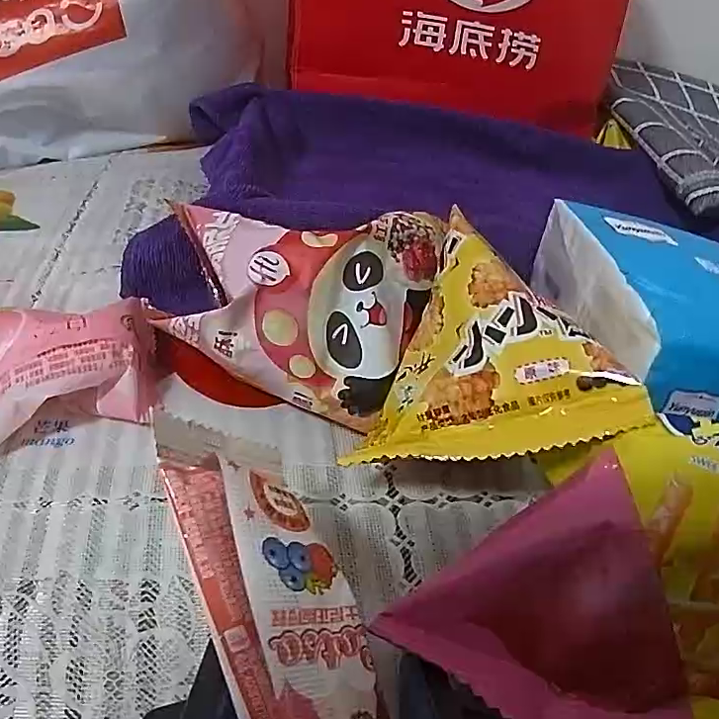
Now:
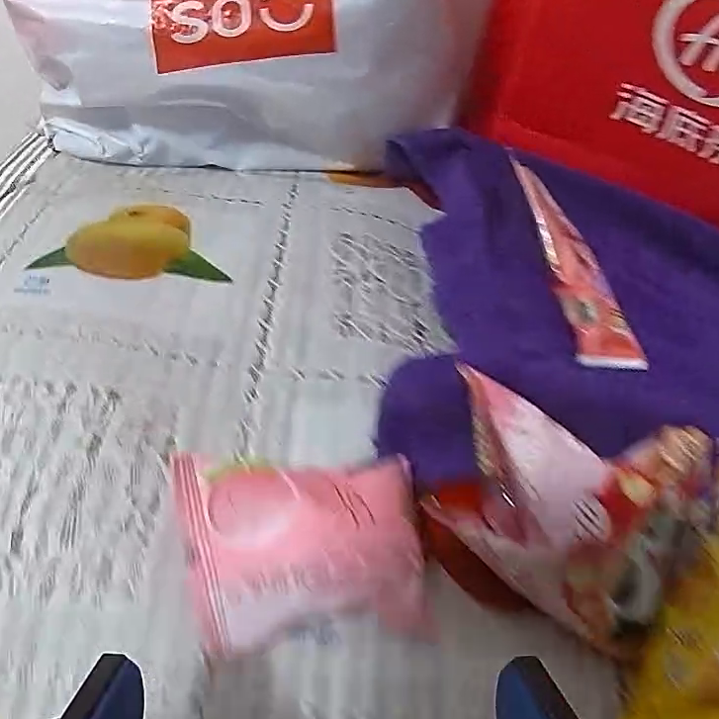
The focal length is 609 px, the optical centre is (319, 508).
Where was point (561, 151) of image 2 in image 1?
[359, 86]
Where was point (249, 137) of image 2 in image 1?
[75, 130]
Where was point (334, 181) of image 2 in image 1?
[150, 151]
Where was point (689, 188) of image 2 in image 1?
[494, 95]
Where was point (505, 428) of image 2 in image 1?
[203, 231]
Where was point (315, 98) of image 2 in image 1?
[121, 81]
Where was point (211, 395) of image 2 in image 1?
[2, 298]
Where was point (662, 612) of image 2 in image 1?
[399, 364]
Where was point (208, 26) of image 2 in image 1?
[22, 38]
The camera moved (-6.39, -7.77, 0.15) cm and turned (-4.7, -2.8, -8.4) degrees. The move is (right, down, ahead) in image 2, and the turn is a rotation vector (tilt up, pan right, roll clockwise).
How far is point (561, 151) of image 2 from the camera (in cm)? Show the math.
Same point in image 1: (359, 86)
Lens distortion: too large to triangulate
Depth by eye ≈ 30.2 cm
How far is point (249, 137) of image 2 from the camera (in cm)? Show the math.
Same point in image 1: (75, 130)
Lens distortion: too large to triangulate
Depth by eye ≈ 29.0 cm
